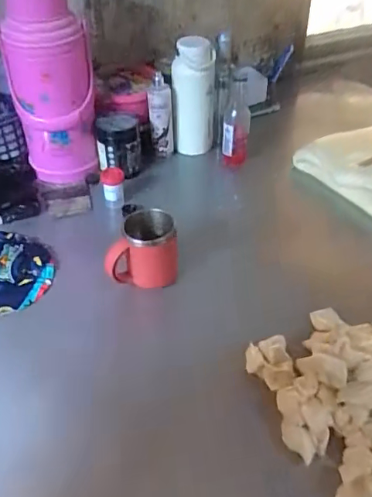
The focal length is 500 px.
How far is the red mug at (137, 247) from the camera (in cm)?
77.0
